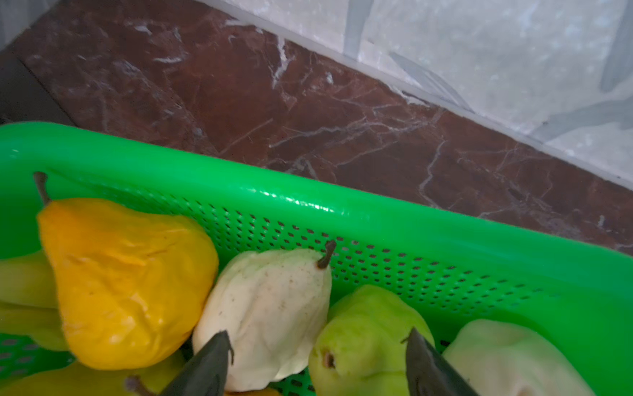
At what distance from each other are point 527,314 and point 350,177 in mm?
139

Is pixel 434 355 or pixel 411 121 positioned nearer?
pixel 434 355

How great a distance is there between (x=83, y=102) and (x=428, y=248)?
34.1 centimetres

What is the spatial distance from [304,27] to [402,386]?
31.0 cm

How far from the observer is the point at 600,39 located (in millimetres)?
168

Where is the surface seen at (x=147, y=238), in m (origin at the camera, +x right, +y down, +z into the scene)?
(-0.081, 0.018, 0.116)

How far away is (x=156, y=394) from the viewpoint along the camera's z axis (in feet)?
0.372

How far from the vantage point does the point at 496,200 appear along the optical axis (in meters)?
0.202

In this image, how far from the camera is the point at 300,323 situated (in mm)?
114

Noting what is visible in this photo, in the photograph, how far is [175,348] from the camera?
117 millimetres

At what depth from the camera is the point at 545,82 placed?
0.202 meters

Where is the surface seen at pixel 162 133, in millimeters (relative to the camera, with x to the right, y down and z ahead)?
(-148, -57, 236)

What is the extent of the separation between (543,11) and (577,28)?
0.96 inches

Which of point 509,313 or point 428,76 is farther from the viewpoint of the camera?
point 428,76

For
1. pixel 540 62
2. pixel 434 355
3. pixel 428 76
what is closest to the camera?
pixel 434 355

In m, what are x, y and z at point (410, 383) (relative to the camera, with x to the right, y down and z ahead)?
(0.033, 0.061, 0.084)

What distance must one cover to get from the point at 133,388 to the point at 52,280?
70 mm

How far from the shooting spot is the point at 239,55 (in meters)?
0.264

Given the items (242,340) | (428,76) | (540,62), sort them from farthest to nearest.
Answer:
(428,76) → (540,62) → (242,340)

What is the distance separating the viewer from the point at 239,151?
0.742ft

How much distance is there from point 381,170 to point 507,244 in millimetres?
126

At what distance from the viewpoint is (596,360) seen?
11.0 cm

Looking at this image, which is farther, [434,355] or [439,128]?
[439,128]
